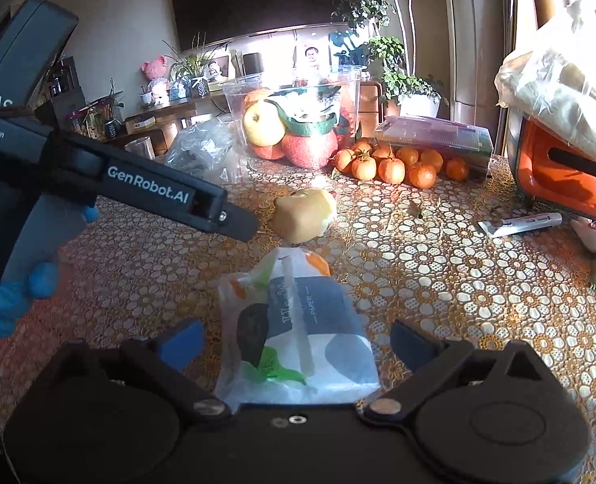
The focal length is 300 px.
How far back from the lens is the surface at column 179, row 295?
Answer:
25.8 centimeters
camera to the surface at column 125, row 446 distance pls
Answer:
3.8 centimeters
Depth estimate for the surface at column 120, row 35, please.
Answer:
163.3 centimeters
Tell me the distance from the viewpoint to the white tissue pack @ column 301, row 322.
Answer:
15.8 centimeters
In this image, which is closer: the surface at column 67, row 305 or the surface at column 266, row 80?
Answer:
the surface at column 67, row 305
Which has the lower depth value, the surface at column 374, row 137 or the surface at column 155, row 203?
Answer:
the surface at column 155, row 203
